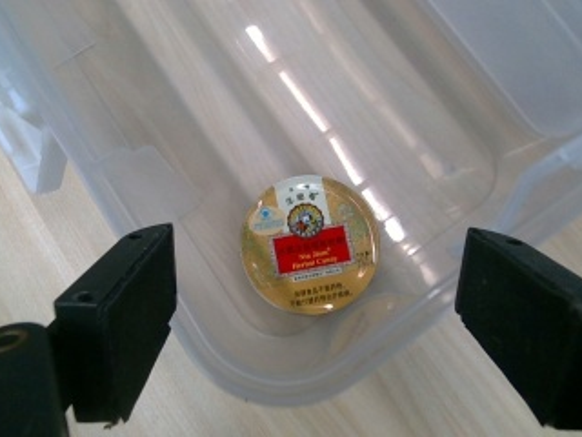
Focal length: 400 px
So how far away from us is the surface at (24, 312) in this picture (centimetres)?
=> 21.1 centimetres
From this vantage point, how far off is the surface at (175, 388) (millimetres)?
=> 209 millimetres
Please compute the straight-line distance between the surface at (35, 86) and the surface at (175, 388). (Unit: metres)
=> 0.159 metres
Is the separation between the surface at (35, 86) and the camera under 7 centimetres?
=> no
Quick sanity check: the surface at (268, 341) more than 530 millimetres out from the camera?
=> no
